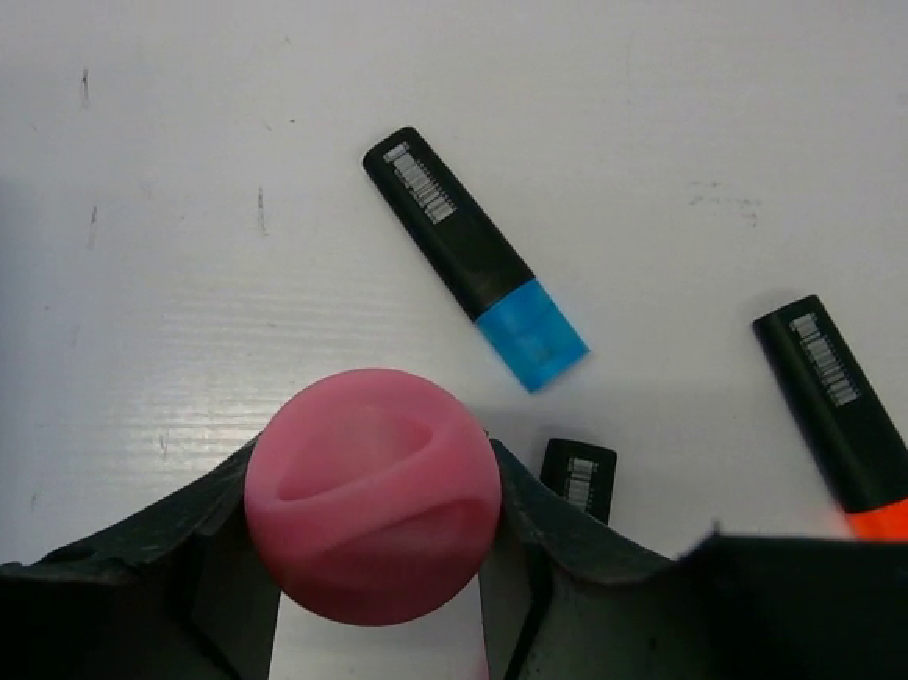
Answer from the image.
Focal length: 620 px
Any idea how wide the pink cylinder is, in cm?

4.3

